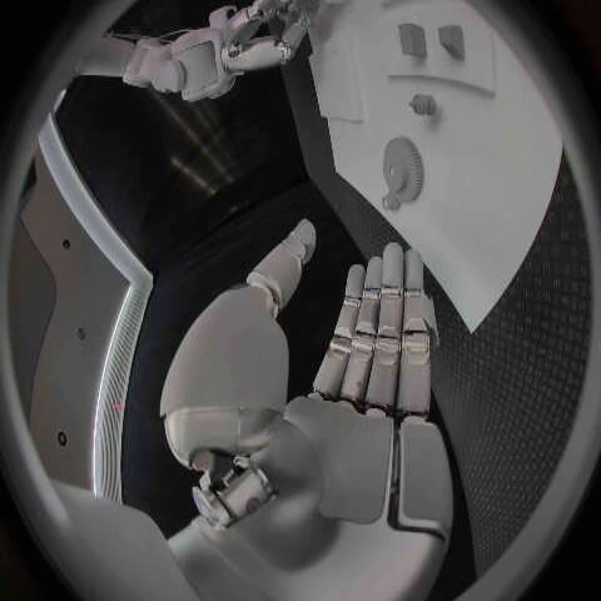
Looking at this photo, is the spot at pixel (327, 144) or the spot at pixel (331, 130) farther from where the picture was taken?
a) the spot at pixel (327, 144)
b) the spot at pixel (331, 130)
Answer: a) the spot at pixel (327, 144)
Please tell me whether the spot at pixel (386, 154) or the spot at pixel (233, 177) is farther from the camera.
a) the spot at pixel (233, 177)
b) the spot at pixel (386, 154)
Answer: a) the spot at pixel (233, 177)
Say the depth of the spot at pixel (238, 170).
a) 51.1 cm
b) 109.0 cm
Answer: b) 109.0 cm
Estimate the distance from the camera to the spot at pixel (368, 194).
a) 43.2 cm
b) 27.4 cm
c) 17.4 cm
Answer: b) 27.4 cm
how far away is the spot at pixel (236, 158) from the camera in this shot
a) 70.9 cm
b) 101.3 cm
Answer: b) 101.3 cm
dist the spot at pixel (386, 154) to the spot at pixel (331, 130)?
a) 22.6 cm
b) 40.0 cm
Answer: a) 22.6 cm
